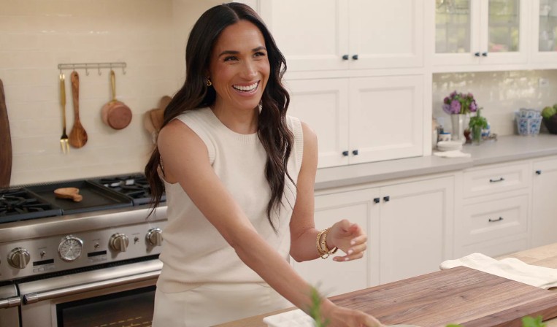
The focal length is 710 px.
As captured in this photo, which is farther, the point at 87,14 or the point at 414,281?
the point at 87,14

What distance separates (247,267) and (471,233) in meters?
2.29

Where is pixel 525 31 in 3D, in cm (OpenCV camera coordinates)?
(156, -84, 447)

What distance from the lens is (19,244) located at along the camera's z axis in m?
2.56

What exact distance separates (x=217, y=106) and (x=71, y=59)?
159cm

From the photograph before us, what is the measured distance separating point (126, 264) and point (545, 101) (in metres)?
3.68

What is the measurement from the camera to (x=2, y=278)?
8.36 feet

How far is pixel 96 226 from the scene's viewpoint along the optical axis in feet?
8.83

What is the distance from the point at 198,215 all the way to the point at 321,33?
173 centimetres

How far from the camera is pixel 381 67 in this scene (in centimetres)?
366

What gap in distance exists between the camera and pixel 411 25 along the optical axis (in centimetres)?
375

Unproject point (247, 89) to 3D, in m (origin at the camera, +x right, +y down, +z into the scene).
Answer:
(-0.08, -0.20, 1.92)

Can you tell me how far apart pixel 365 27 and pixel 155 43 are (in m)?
1.06

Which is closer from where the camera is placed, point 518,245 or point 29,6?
point 29,6

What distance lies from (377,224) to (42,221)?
5.31 feet

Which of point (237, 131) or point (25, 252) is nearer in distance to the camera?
point (237, 131)

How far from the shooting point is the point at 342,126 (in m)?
3.56

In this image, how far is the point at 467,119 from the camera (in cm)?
467

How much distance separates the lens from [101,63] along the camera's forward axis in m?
3.41

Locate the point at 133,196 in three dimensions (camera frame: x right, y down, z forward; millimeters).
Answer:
(-600, 137, 2922)

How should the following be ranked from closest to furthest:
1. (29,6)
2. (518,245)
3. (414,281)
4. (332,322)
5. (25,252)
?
(332,322)
(414,281)
(25,252)
(29,6)
(518,245)

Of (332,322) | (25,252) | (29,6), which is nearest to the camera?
(332,322)

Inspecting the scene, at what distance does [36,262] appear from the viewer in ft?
8.54
